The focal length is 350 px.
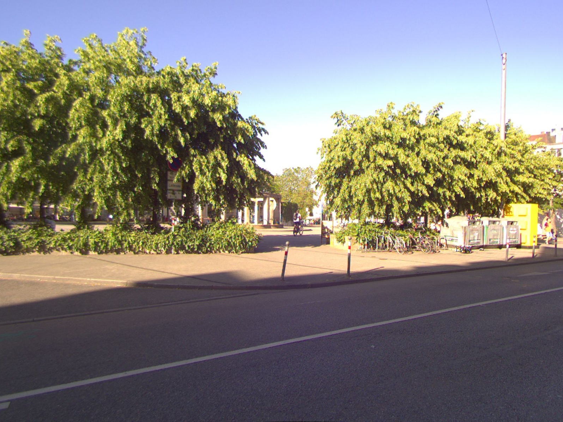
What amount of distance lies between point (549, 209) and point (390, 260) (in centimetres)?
2708

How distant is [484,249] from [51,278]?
17063 millimetres

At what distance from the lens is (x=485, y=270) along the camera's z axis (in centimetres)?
1057

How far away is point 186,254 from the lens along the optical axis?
13181 mm

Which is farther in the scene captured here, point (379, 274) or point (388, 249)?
point (388, 249)

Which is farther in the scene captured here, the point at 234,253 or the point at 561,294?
the point at 234,253

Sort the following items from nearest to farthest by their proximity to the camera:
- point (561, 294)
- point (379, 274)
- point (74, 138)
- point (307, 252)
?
1. point (561, 294)
2. point (379, 274)
3. point (74, 138)
4. point (307, 252)

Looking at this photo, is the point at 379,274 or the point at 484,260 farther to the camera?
the point at 484,260

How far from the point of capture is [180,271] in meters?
9.53

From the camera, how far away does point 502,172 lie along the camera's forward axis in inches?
739

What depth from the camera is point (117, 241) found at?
43.5 ft

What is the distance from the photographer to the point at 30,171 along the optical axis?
39.3 ft

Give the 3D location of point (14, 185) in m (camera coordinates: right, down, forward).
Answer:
(-8.92, -0.80, 12.18)

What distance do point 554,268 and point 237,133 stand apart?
12.0 metres

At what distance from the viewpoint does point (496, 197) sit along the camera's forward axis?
17799 millimetres

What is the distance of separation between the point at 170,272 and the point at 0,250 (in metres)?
7.72

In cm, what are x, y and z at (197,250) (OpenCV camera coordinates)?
(-332, 153, 1403)

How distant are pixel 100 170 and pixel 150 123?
89.0 inches

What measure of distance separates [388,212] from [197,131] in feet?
33.3

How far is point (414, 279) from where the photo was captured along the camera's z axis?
8855 millimetres

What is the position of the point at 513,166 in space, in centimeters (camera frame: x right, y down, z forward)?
(1337, -249, 1919)

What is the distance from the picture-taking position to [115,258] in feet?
37.8

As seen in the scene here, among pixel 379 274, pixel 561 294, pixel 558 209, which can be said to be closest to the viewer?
pixel 561 294
